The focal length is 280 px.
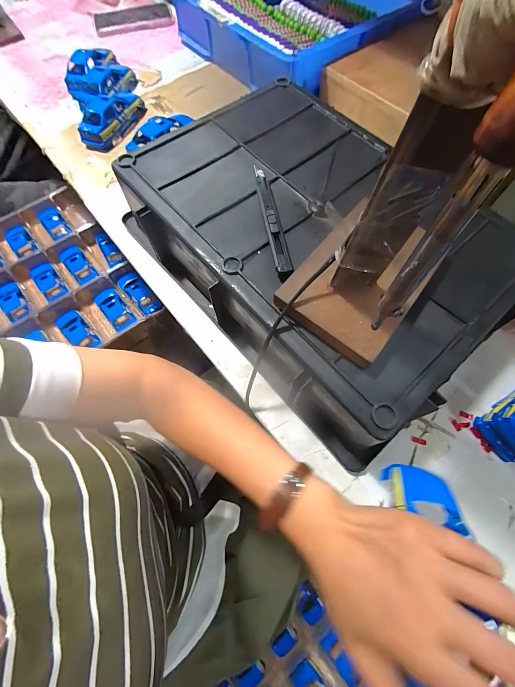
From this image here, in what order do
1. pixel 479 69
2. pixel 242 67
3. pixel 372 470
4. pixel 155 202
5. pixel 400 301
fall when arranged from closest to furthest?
pixel 479 69, pixel 400 301, pixel 372 470, pixel 155 202, pixel 242 67

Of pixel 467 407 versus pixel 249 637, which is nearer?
pixel 467 407

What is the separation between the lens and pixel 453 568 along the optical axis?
0.479ft

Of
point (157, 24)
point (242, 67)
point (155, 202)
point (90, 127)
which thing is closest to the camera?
point (155, 202)

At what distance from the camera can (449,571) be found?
0.145 m

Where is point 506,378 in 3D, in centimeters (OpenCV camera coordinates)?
(29.3, 4.1, 30.6)

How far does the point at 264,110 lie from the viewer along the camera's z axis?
37.2 cm

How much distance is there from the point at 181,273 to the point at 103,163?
28.5 cm

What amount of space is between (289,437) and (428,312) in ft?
0.608

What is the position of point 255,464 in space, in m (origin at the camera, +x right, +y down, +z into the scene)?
(-0.001, 0.100, 0.225)

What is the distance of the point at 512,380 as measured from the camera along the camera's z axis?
30.5 centimetres

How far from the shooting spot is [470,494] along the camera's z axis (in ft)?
0.865

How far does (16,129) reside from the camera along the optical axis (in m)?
0.928

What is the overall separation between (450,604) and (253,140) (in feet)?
1.493

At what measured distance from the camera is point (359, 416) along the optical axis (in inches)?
8.44

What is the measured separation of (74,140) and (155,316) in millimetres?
320

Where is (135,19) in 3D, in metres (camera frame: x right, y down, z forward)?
(-0.268, -0.722, 0.657)

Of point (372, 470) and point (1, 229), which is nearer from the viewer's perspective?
point (372, 470)

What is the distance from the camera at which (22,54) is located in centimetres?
63.7

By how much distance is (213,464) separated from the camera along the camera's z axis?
24.5cm

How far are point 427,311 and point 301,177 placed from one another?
0.683 feet

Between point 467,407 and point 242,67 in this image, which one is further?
point 242,67

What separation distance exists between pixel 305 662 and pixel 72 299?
2.907 feet
